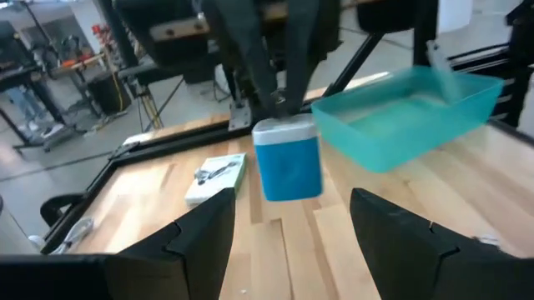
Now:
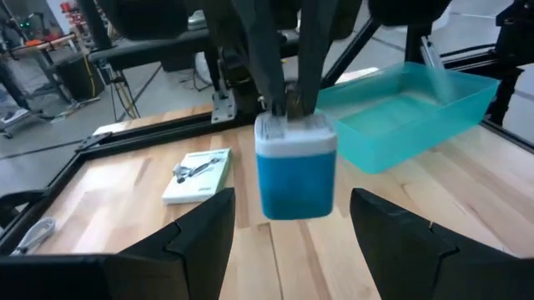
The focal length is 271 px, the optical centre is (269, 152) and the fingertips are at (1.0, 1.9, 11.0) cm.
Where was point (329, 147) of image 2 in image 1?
[309, 134]
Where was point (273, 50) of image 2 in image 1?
[266, 67]
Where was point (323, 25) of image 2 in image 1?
[301, 43]
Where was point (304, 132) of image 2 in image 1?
[288, 128]
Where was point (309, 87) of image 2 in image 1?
[294, 91]
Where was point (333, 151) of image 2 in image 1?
[313, 137]
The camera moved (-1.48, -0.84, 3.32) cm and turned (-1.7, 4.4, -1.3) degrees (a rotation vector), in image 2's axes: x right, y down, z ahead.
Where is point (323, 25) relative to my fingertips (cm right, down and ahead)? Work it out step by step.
In image 1: (301, 43)
Lens distortion: small
With the camera's turn undone = (301, 43) rotated by (1.7, -4.4, 1.3) degrees = (283, 35)
Shift in x = 283 − 323 = -40 px
Pixels from centre = 283 − 269 = 14 px
Depth = (focal length × move right − pixels from centre × move ahead) / shift = (271 × (-1.48) − 14 × 3.32) / (-40) = (-401.08 − 46.48) / (-40) = -447.56 / (-40) = 11.2 cm
Right of the camera = (x − centre x) × depth / focal length = (323 − 269) × 11.2 / 271 = 2.2 cm
Down from the camera = (y − centre y) × depth / focal length = (25 − 152) × 11.2 / 271 = -5.2 cm
Offset = (right, down, depth) − fingertips = (2.2, -5.2, 11.2) − (1.0, 1.9, 11.0) = (1.2, -7.1, 0.2) cm
Would closing now pinch that exact spot? no
